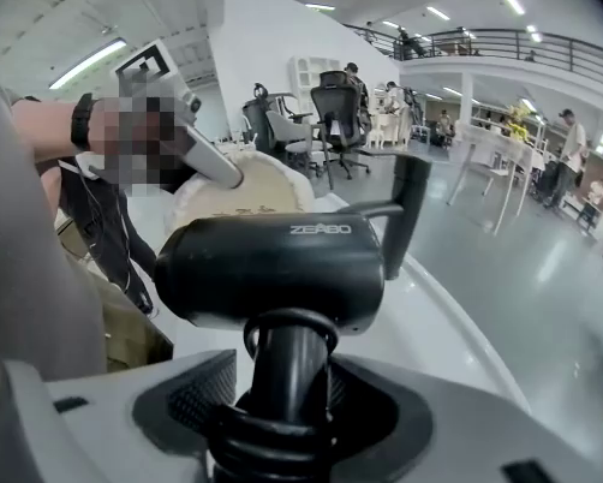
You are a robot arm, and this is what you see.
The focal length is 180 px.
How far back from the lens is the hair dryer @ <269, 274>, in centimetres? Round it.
9 cm
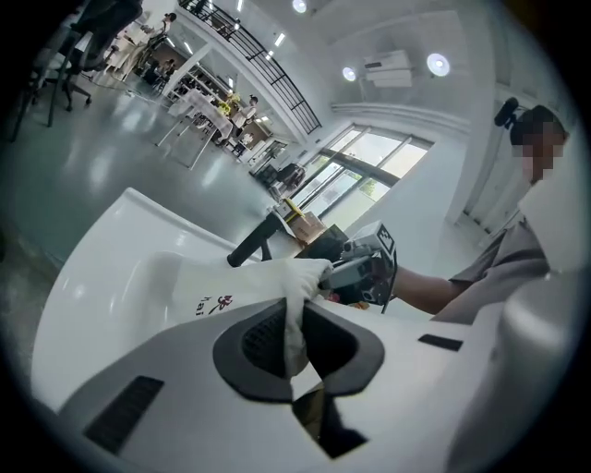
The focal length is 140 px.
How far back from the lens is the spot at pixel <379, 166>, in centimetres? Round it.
302 cm
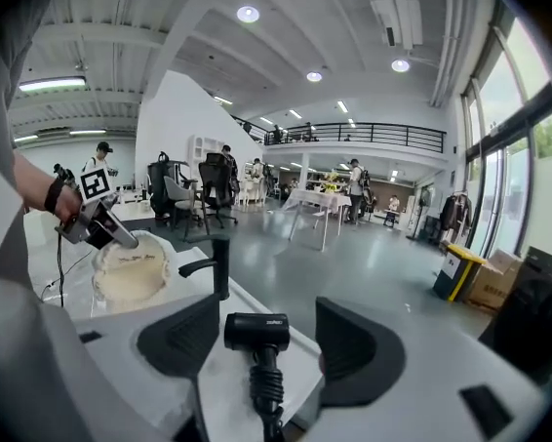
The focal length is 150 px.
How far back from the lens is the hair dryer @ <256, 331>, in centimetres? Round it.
21 cm
